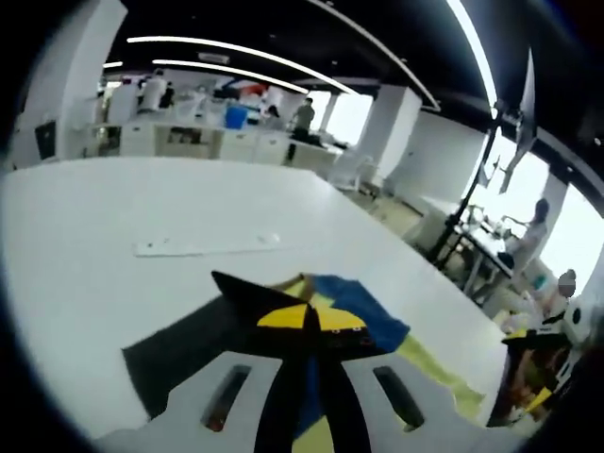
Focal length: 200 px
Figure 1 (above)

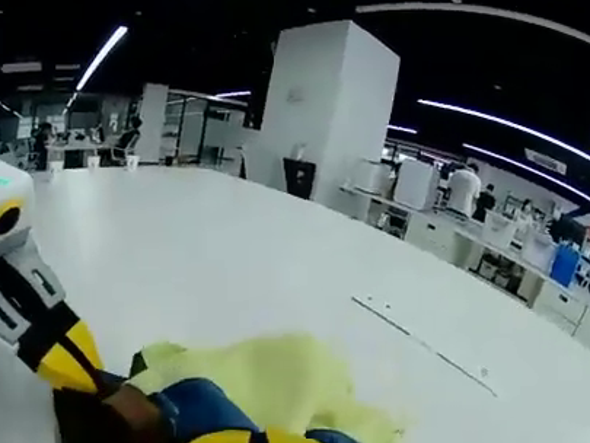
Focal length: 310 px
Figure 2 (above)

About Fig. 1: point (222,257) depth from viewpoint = 34.0 centimeters
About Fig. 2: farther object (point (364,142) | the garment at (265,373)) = Point (364,142)
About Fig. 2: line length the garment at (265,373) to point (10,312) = 18.9 centimeters
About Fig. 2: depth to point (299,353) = 19.5 centimeters
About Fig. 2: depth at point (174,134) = 626.7 centimeters
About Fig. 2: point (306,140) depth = 305.8 centimeters
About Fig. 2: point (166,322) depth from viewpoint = 32.3 centimeters
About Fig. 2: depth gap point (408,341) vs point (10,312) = 26.9 centimeters
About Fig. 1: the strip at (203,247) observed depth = 33.9 centimeters
